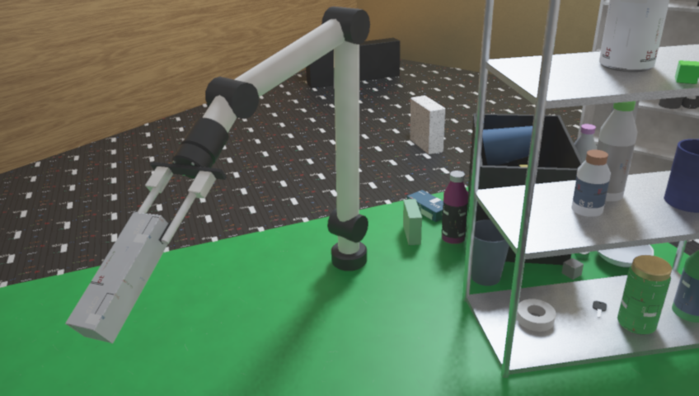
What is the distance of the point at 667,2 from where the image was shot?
0.75 meters

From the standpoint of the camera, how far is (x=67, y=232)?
2637 mm

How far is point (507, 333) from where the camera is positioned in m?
0.87

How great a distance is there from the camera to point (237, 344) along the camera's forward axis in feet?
3.29

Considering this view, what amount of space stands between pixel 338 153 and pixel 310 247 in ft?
0.92

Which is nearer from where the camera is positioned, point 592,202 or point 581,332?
point 592,202

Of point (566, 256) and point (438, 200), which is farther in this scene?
point (438, 200)

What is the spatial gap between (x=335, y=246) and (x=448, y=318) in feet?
0.97

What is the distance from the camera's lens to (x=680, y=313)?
39.67 inches

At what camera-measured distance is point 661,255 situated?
1.20m

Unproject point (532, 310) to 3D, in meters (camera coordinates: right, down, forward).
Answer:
(0.335, 0.206, 1.032)

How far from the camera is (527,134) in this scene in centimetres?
124.3

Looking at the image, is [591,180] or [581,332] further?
[581,332]

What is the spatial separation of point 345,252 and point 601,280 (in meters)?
0.51

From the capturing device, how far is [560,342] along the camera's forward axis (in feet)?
3.17

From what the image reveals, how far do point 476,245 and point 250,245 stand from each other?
0.51 m

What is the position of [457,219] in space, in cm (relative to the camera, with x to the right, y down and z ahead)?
(23.7, 4.8, 123.4)

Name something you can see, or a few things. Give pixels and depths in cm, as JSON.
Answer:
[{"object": "block", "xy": [572, 268], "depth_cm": 112.7}, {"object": "box", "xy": [412, 222], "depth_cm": 123.6}, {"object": "bottle", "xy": [618, 147], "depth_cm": 88.4}]
